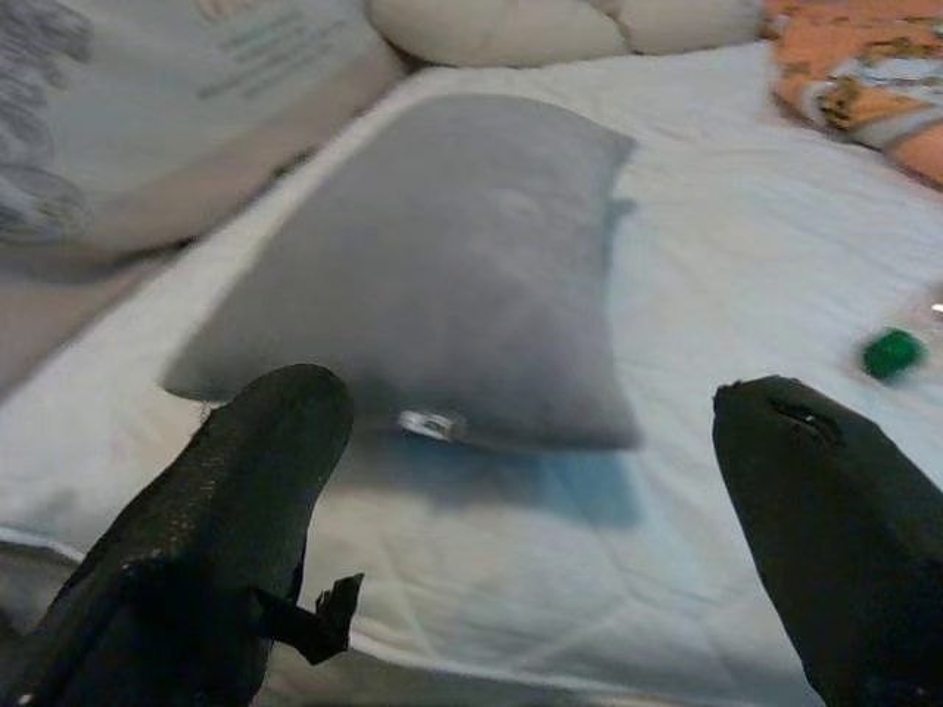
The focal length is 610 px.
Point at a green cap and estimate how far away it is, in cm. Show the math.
Position in the image: (895, 352)
Edge pixels: (882, 335), (901, 371)
Size in the image = sqrt((901 - 882)^2 + (371 - 335)^2) = 41 px
Physical size: about 2.6 cm
Distance = focal length * physical size / size in the image = 610 * 2.6 / 41 = 38.7 cm
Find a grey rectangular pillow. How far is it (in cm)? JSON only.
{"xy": [436, 276], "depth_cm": 33.2}
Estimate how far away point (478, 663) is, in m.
0.34
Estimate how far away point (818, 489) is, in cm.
7.3
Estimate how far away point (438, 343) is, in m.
0.31
